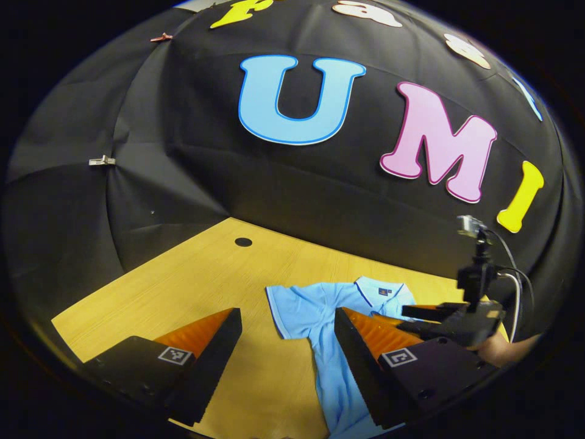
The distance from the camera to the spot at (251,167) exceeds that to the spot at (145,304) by 27.4 centimetres.
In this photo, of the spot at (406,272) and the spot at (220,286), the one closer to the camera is the spot at (220,286).
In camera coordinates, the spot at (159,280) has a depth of 33.0 centimetres.
